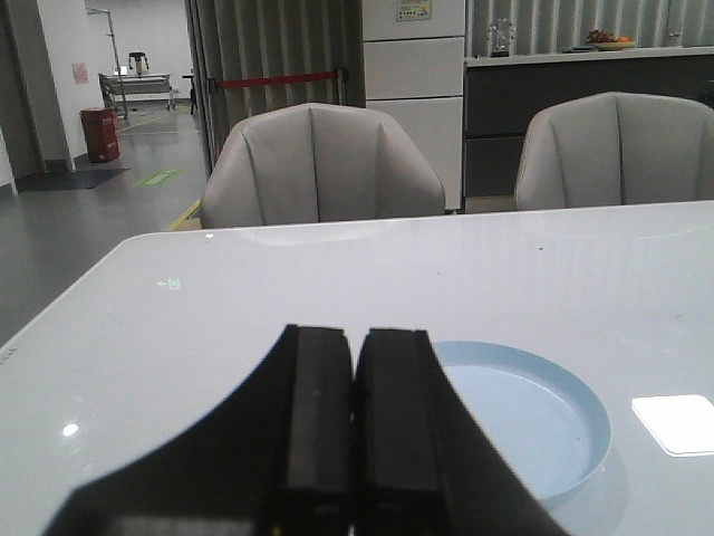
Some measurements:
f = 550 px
the plate located at 536,414 depth: 42 cm
range the plate located at 536,414 to pixel 468,486: 38 cm
pixel 534,171 depth estimate: 103 cm
depth reading for pixel 486,490: 7 cm
depth at pixel 550,130: 108 cm
camera-to-pixel 465,417 distance: 9 cm
viewer distance to pixel 468,486: 7 cm
point-to-point distance pixel 465,417–pixel 158,427: 39 cm
